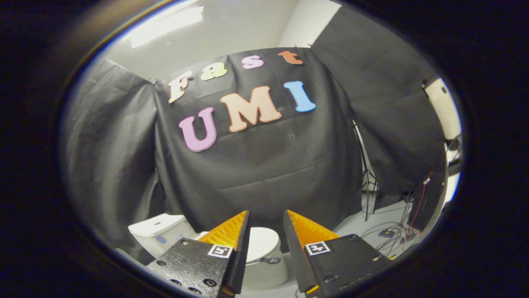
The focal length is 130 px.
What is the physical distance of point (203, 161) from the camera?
2.578 feet

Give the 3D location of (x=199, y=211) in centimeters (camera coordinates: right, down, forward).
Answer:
(-47.2, 46.9, 73.9)

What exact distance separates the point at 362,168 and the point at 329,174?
476mm

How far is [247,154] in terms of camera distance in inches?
31.51

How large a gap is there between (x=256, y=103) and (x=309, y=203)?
833mm

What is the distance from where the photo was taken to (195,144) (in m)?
0.798

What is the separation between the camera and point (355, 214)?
99.0 centimetres

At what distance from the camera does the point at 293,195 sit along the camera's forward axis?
775mm

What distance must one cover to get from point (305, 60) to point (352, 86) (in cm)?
52.0

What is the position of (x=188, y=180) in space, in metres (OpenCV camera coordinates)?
(-0.539, 0.226, 0.765)

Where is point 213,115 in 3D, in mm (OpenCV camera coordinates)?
(-373, -285, 821)

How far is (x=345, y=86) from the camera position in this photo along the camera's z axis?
89.1cm

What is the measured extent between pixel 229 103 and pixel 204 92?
0.264 meters

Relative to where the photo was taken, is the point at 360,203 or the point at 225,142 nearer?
the point at 225,142

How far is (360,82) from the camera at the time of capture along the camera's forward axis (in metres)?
0.741

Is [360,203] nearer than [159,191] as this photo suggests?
No

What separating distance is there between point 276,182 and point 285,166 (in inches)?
4.90

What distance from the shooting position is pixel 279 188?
777mm

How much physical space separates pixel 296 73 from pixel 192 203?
1.367 meters

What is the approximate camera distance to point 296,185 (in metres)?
0.784
